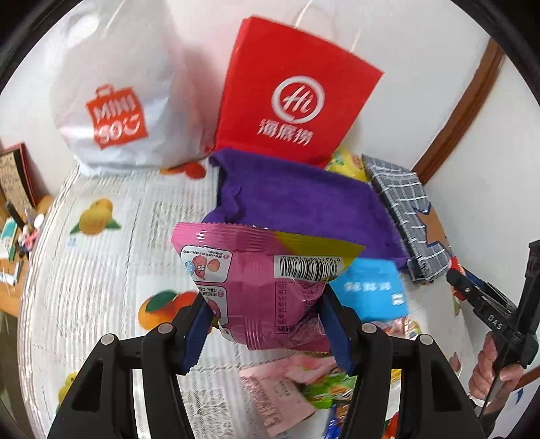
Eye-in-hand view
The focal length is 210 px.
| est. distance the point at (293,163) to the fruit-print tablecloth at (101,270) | 354 mm |
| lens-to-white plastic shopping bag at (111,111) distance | 182 mm |
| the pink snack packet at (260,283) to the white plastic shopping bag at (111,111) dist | 292 mm |
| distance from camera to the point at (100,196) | 237 mm |
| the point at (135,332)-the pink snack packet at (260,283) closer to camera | The pink snack packet at (260,283) |
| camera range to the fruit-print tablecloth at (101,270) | 186 mm |
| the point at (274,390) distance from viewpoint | 161 mm |
